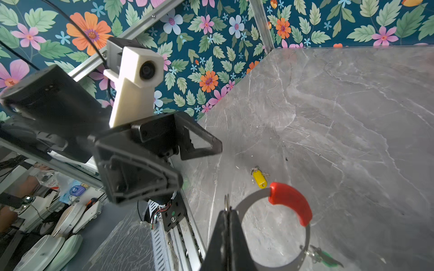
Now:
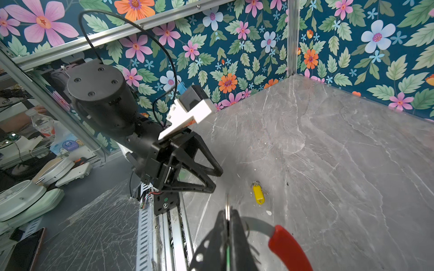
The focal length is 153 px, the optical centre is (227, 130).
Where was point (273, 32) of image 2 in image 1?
[238, 16]
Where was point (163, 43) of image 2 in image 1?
hidden
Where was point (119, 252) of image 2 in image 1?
out of view
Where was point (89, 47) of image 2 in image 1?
hidden
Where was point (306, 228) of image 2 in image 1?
[314, 198]
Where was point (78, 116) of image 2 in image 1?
[74, 161]
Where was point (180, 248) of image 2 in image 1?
[195, 256]
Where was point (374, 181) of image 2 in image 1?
[374, 127]
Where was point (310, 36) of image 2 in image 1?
[275, 5]
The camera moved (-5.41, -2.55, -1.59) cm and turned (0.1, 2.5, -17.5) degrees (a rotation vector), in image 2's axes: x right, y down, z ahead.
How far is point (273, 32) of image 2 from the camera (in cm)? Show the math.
Same point in image 1: (238, 16)
Lens distortion: small, but non-square pixels can throw off triangulation
Estimated depth ~ 74.3 cm
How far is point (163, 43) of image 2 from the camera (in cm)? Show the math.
Same point in image 1: hidden, so can't triangulate
Estimated depth ~ 59.0 cm
